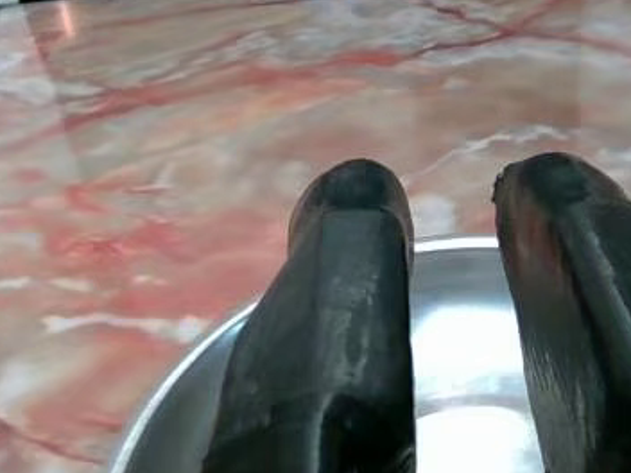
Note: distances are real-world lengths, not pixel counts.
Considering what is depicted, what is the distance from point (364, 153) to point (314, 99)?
101 millimetres

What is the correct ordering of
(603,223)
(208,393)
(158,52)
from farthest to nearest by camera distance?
(158,52), (208,393), (603,223)

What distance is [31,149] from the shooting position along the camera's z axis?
485 millimetres

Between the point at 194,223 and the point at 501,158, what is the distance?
6.57 inches

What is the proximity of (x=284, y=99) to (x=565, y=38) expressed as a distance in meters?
0.22

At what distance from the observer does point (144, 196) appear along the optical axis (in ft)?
1.34

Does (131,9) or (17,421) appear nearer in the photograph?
(17,421)

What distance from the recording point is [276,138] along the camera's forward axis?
447 mm

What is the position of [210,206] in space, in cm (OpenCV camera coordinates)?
(-5.5, -1.6, 38.5)

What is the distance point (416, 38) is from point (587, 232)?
0.53 meters

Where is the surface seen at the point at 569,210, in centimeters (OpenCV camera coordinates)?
(2.8, -0.3, 7.9)

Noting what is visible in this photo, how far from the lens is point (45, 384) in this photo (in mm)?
281

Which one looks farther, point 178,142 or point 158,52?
point 158,52

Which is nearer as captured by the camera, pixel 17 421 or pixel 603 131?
pixel 17 421

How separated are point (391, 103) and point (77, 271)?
0.754 feet

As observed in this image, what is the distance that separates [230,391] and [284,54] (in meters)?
0.54

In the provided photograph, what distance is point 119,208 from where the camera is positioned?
1.303ft

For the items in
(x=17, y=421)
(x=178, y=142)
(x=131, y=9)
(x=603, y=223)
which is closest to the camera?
(x=603, y=223)

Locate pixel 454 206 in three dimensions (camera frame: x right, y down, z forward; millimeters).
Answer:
(68, -15, 350)

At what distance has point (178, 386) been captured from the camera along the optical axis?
217 millimetres

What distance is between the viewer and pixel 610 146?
1.262 feet

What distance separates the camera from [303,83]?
527mm

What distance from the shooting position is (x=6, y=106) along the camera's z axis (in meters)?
0.57
